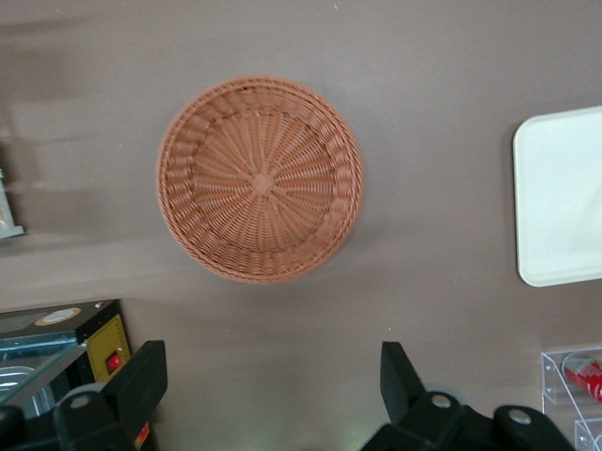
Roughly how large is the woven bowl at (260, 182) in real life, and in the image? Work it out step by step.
Physical size ≈ 29.0 cm
Opposite edges: (260, 76), (260, 283)
Apparent size = 283 - 76 = 207 px
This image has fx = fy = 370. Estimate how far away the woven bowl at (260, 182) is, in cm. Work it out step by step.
Depth = focal length × physical size / apparent size = 370 × 29.0 / 207 = 51.8 cm
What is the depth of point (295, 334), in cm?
62.2
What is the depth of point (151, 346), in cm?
13.9
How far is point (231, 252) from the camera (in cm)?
56.7
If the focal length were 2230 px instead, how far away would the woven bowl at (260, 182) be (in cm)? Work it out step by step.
Depth = focal length × physical size / apparent size = 2230 × 29.0 / 207 = 312.4 cm
